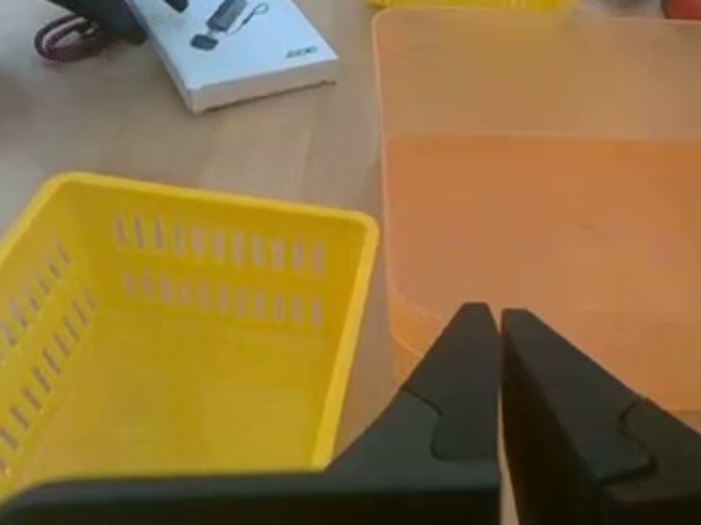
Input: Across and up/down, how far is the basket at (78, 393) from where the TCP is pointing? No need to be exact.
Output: 0.13 m left, then 0.08 m down.
